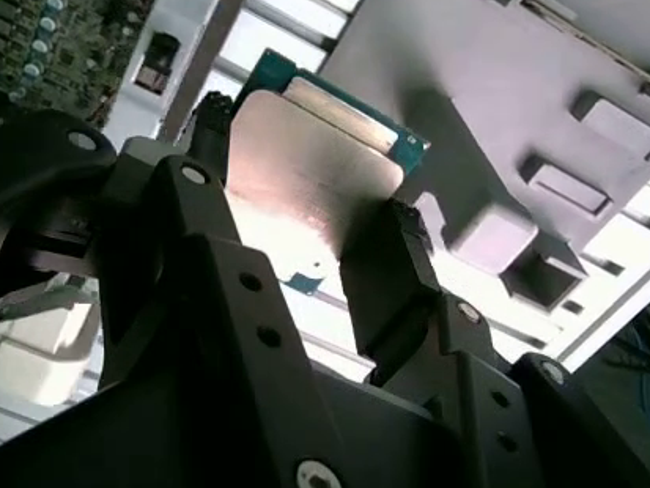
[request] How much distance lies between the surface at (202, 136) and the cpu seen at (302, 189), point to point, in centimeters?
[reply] roughly 2.8 centimeters
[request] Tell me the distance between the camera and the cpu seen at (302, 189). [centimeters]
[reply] roughly 14.3 centimeters
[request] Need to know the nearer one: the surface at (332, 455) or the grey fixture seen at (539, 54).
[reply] the surface at (332, 455)
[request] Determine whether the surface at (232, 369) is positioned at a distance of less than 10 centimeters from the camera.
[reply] yes
